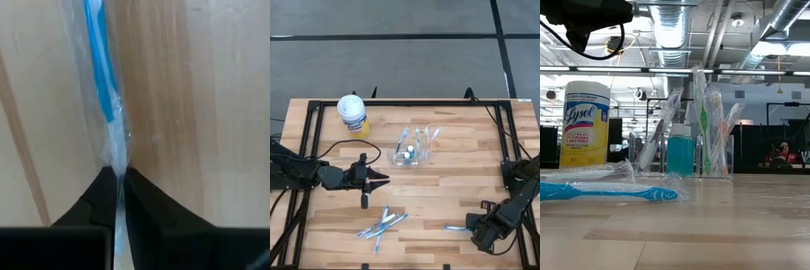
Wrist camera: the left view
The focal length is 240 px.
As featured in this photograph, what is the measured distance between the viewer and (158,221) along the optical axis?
63 millimetres

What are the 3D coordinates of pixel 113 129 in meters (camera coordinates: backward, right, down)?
(-0.100, -0.009, -0.002)

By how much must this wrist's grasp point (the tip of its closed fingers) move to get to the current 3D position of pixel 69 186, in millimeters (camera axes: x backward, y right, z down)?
(0, -23, 5)

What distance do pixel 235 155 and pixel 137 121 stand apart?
0.04 meters

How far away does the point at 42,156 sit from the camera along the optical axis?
104 millimetres

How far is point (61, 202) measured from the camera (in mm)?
112

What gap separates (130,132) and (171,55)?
0.03m

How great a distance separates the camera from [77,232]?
0.113 ft

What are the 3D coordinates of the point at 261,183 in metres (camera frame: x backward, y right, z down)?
(-0.113, 0.053, 0.021)

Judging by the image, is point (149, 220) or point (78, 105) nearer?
point (149, 220)

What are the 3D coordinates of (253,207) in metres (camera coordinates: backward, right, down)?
(-0.117, 0.052, 0.032)

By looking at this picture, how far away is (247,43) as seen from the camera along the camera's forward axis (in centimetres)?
9.3

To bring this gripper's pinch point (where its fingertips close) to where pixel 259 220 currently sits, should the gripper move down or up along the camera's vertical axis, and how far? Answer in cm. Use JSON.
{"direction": "down", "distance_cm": 2.0}

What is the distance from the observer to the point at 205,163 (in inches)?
4.27

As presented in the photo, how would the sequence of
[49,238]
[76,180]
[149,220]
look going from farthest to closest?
[76,180]
[149,220]
[49,238]

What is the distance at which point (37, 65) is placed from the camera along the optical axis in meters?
0.09

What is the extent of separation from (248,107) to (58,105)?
0.07 meters

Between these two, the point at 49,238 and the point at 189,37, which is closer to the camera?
the point at 49,238

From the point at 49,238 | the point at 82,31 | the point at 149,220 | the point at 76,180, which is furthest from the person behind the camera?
the point at 76,180

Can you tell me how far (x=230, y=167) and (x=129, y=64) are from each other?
0.06m

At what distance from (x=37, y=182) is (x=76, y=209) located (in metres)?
0.05

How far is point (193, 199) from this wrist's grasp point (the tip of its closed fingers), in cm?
3.4

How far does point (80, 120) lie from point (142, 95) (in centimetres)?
2.7

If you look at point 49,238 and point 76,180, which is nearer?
point 49,238

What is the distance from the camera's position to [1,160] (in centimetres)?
10.3

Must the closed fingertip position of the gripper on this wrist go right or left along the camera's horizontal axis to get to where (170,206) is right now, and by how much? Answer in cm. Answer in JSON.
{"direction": "right", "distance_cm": 1.7}

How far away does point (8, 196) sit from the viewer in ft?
0.36
